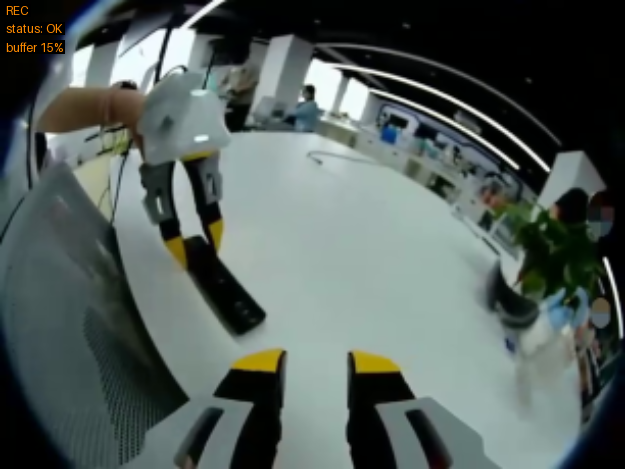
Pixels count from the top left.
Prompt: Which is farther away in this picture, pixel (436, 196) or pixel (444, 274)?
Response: Pixel (436, 196)

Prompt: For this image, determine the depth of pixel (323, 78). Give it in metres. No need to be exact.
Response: 3.70 m

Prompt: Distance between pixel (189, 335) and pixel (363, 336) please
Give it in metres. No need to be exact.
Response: 0.19 m

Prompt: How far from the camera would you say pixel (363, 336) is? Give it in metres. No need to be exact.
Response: 0.22 m

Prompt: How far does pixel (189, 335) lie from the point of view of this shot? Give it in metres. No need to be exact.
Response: 0.16 m

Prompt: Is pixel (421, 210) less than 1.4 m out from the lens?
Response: Yes

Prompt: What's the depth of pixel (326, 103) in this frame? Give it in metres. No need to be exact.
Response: 4.29 m

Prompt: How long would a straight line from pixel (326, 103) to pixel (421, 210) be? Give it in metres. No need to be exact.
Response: 5.21 m

